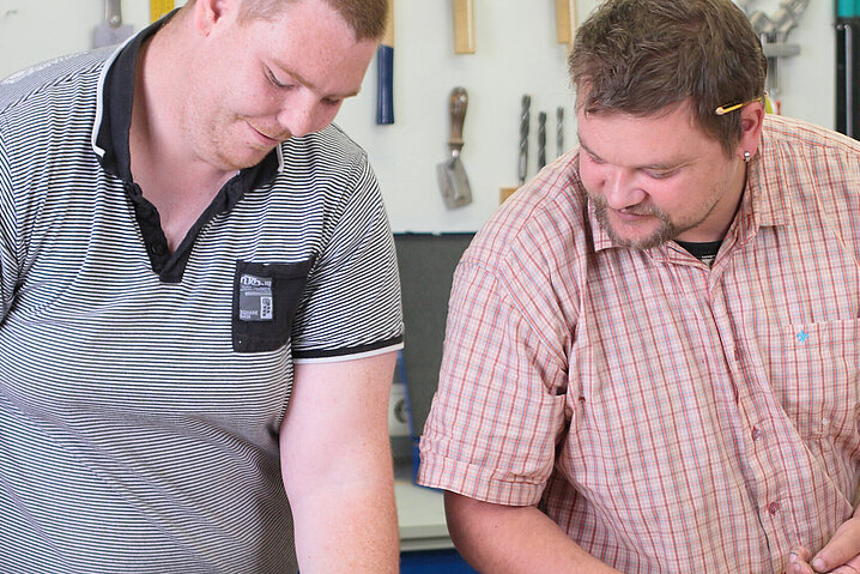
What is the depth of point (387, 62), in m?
2.701
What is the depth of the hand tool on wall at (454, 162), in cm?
277.1
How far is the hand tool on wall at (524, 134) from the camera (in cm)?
283.8
